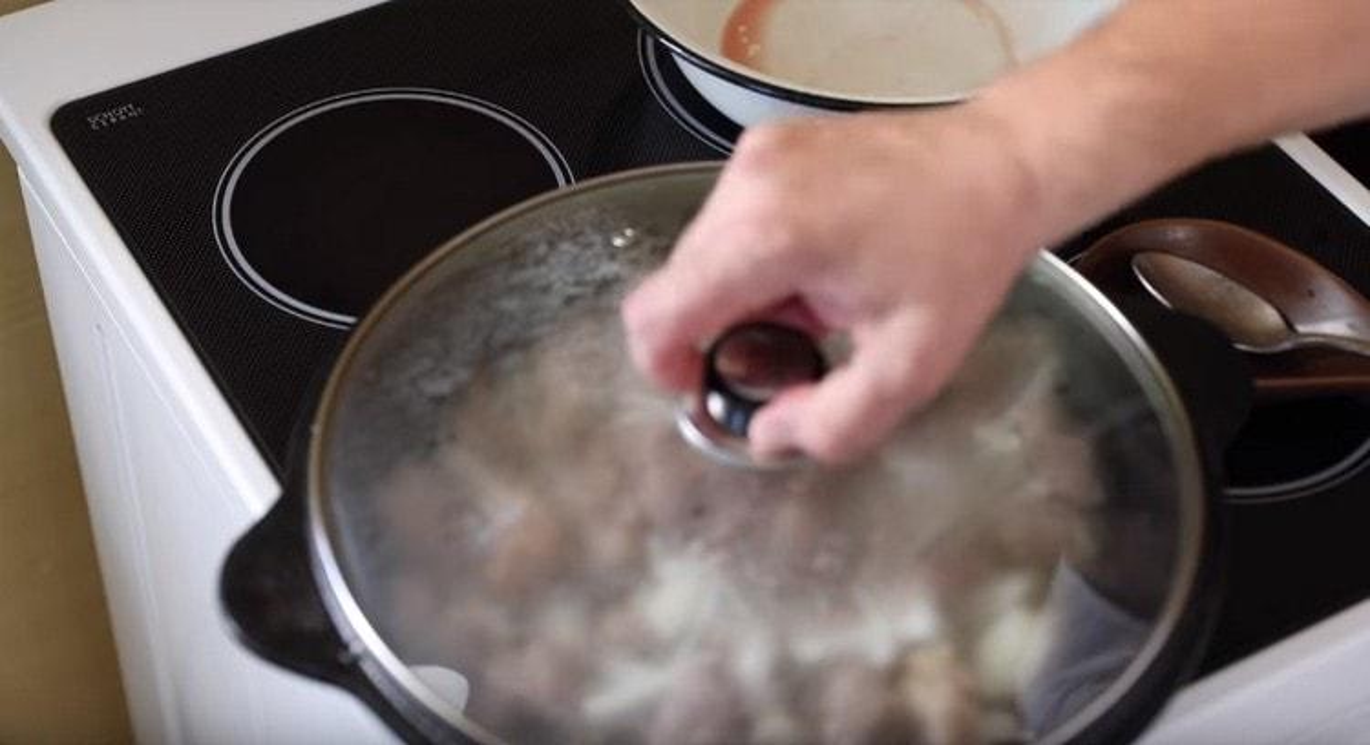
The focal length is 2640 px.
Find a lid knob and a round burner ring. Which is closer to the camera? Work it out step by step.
Lid knob: at (748, 384), depth ≈ 81.0 cm
Round burner ring: at (309, 205), depth ≈ 109.4 cm
Compare the depths: 81.0 < 109.4
Answer: lid knob
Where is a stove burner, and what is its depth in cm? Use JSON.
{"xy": [368, 194], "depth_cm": 110.1}
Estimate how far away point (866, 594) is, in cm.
84.4
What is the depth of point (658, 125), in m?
1.15
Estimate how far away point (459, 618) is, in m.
0.85
